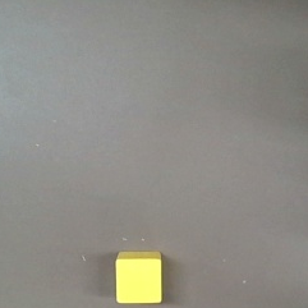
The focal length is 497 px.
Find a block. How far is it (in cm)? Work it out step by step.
Pixel: (138, 279)
Endpoints: (115, 277), (163, 277)
Span in the image = 163 - 115 = 48 px
Physical span ≈ 5.2 cm
Distance = focal length * physical span / span in the image = 497 * 5.2 / 48 = 53.8 cm
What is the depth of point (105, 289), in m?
0.593
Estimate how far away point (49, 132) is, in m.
0.574
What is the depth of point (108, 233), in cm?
58.6
